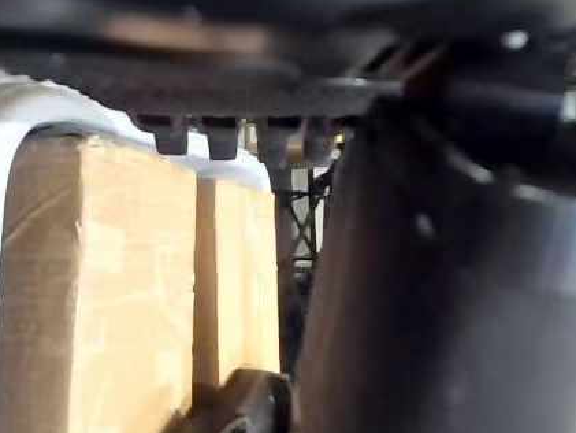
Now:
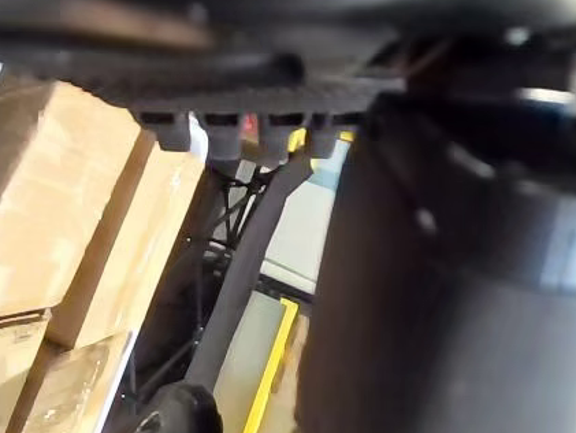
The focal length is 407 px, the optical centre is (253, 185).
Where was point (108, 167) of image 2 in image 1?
[180, 246]
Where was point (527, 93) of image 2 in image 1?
moved
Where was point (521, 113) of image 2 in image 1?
on the gripper
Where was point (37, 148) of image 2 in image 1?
[90, 267]
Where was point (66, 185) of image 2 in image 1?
[141, 291]
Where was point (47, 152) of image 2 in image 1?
[104, 265]
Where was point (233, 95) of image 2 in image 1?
on the gripper
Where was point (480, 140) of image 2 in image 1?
on the gripper
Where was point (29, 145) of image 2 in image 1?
[79, 268]
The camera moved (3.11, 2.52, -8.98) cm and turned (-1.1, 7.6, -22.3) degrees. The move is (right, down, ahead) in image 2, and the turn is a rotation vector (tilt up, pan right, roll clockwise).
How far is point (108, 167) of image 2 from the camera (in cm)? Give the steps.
Match in image 1: (180, 246)
Lens distortion: small
Without the rotation = (180, 246) rotated by (1.1, -7.6, 22.3) degrees = (107, 196)
Shift in y = 196 - 167 = 29 px
Pixels from centre = 196 - 185 = 11 px
Depth = (focal length * move down - pixels from centre * move ahead) / shift = (407 * 2.52 - 11 * (-8.98)) / 29 = (1025.64 - (-98.78)) / 29 = 1124.42 / 29 = 38.8 cm
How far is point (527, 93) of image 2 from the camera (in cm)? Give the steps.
Match in image 1: it moved, so can't triangulate
Depth ~ 5.0 cm
